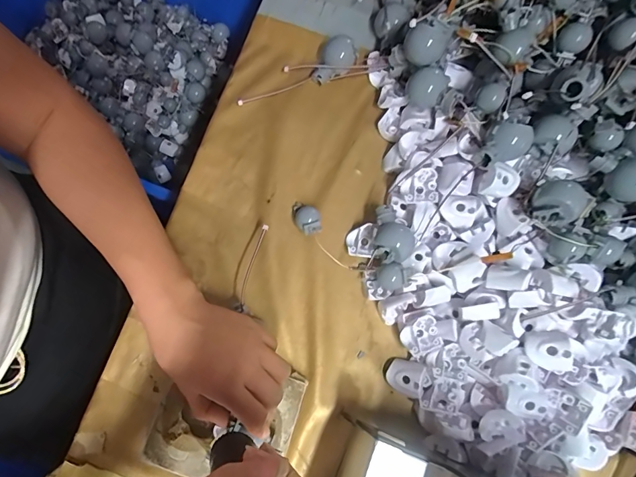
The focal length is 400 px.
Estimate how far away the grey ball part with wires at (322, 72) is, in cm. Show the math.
Endpoints: (237, 101), (387, 64)
Actual size ~ 16.2 cm
Size in pixels = sqrt((387 - 237)**2 + (101 - 64)**2) = 154 px
Distance from the camera = focal length * actual size / size in pixels = 400 * 16.2 / 154 = 42.1 cm
